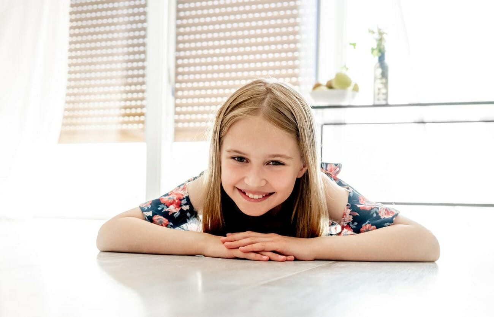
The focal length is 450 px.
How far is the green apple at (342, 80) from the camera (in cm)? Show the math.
Opposite edges: (332, 80), (352, 81)
Real span ≈ 10.2 cm
Span in the image = √((352 − 332)² + (81 − 80)²) = 20 px
Distance from the camera = focal length × real span ÷ span in the image = 450 × 10.2 ÷ 20 = 229.5 cm
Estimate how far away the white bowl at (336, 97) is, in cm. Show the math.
Opposite edges: (310, 94), (356, 94)
Real span ≈ 23.3 cm
Span in the image = 356 − 310 = 46 px
Distance from the camera = focal length × real span ÷ span in the image = 450 × 23.3 ÷ 46 = 227.9 cm
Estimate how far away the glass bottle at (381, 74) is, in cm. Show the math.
Opposite edges: (382, 52), (381, 104)
Real span ≈ 27.5 cm
Span in the image = √((382 − 381)² + (104 − 52)²) = 52 px
Distance from the camera = focal length × real span ÷ span in the image = 450 × 27.5 ÷ 52 = 238.0 cm
